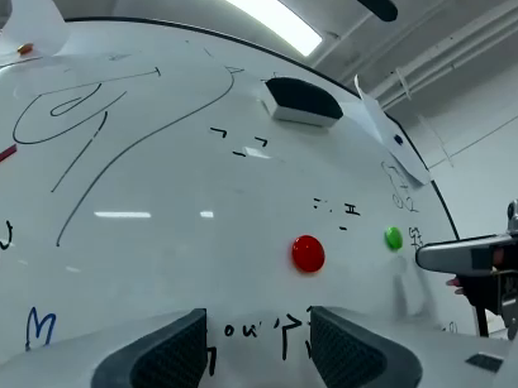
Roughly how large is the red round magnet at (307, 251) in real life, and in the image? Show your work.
Actual size ≈ 3.0 cm
Endpoints: (307, 235), (307, 273)
Apparent size = 273 − 235 = 38 px
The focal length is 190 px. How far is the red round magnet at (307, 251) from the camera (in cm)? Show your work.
Distance = focal length × actual size / apparent size = 190 × 3.0 / 38 = 15.0 cm
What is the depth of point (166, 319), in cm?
10.1
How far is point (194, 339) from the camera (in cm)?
7.5
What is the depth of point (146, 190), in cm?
12.5
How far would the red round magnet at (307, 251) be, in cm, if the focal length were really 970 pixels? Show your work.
Distance = focal length × actual size / apparent size = 970 × 3.0 / 38 = 76.6 cm
